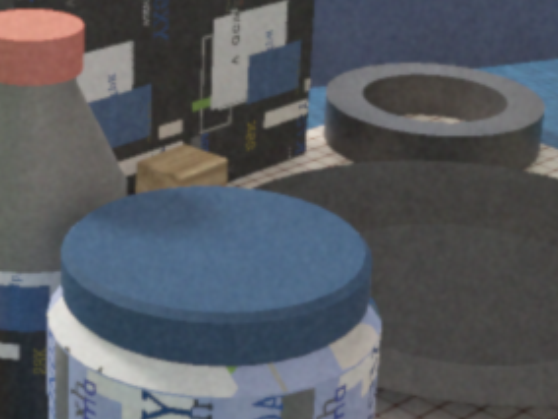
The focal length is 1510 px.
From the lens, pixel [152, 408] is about 0.368 meters away.
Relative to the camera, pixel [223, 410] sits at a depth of 0.366 meters.
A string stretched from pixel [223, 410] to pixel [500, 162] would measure 0.413 meters.
